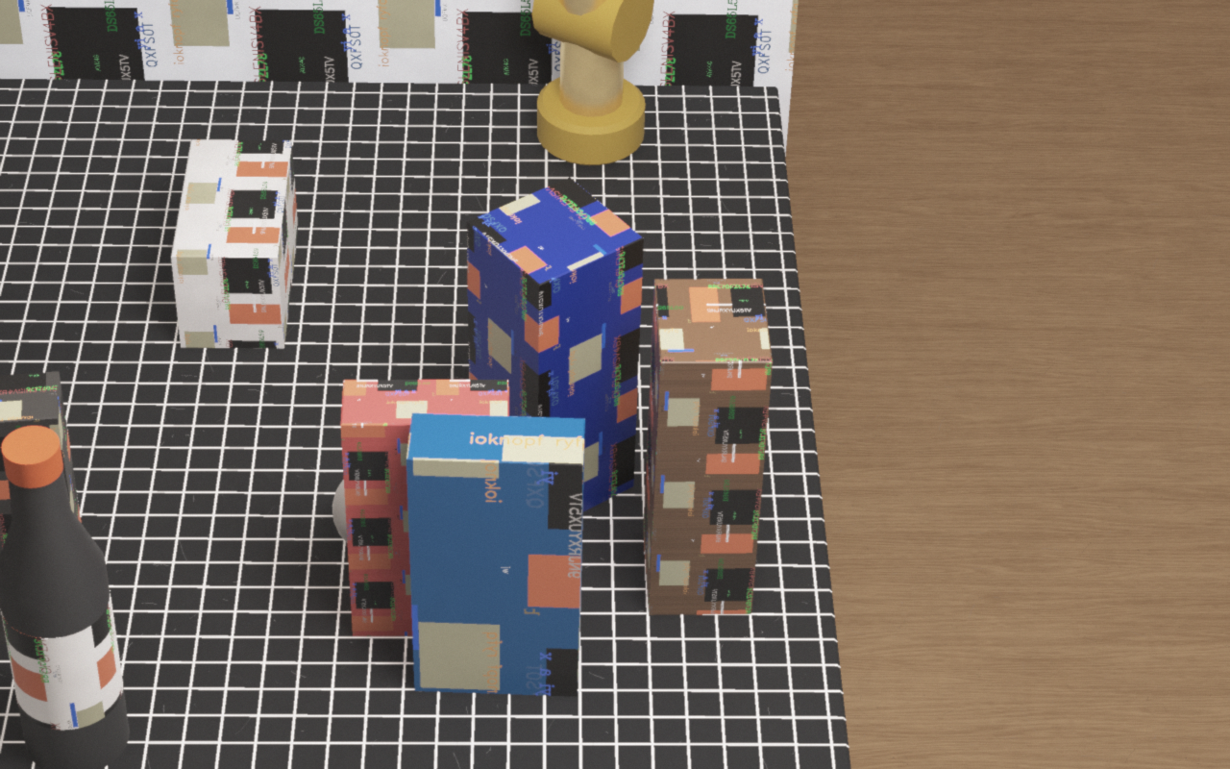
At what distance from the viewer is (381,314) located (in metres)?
1.866

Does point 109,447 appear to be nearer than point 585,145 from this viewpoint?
Yes

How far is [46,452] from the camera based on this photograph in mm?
1417

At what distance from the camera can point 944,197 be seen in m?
3.510

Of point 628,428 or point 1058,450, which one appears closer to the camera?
point 628,428

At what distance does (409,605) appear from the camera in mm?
1621

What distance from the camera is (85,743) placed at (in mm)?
1536

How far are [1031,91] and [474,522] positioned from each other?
2325mm

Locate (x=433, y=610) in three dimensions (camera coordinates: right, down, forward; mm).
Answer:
(-105, 131, 1560)

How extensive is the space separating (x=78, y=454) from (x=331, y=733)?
0.298m

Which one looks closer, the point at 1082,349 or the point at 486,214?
the point at 486,214

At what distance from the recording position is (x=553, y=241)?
1602 millimetres

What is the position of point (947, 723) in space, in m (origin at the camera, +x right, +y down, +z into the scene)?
(0.349, 0.355, 2.829)

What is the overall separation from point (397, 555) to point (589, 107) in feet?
1.659

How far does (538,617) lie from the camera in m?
1.562

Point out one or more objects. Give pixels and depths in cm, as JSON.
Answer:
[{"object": "box", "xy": [561, 320], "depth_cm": 160.3}]

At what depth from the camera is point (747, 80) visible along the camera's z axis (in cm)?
207.8

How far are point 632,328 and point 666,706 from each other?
23.1 cm
